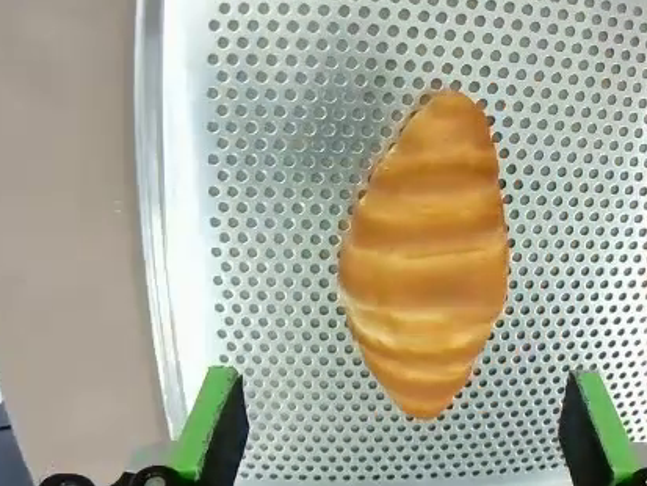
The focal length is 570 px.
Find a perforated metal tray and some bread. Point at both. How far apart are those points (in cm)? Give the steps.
Perforated metal tray: pixel (300, 29), depth ≈ 22.0 cm
Bread: pixel (425, 245), depth ≈ 21.0 cm
Offset in the image plane ≈ 10.0 cm
Depth offset = 22.0 - 21.0 = 1.0 cm
Distance = √(offset in the image plane² + depth offset²) = √(10.0² + 1.0²) = 10.0 cm
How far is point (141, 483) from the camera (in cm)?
8.9
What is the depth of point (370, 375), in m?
0.274
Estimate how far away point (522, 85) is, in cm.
23.7
